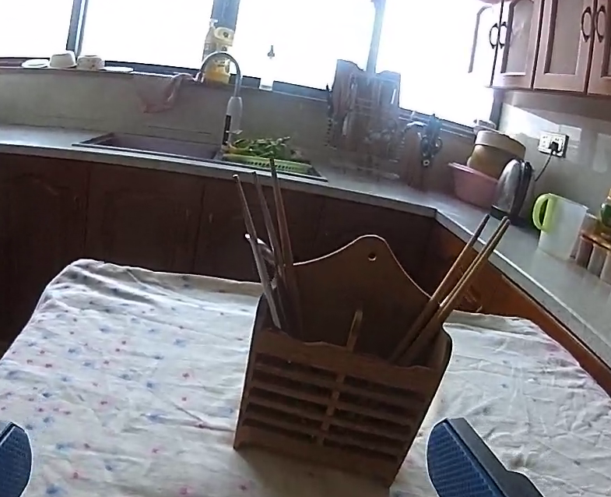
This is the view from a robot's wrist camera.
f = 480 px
[request] Where along the depth axis is the slatted wooden utensil holder at (339, 396), counting from the camera? No need to be exact.
[reply] 35 cm.
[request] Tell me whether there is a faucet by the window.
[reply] Yes, a curved faucet stands at the sink in front of the window.
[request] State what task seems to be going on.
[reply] The gripper seems to be handling chopsticks or the wooden holder they stand in, perhaps to sort them or put them away.
[request] Of the spot at (110, 365) and the spot at pixel (608, 62), which sits deeper in the scene?
[reply] The spot at pixel (608, 62).
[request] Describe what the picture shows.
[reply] A wooden holder with chopsticks stands on a white patterned cloth between two blue gripper fingers, with a kitchen counter, sink and bright windows behind it.
[request] Give the depth of the spot at pixel (314, 206) relative to the camera. No need to be exact.
[reply] 143 cm.
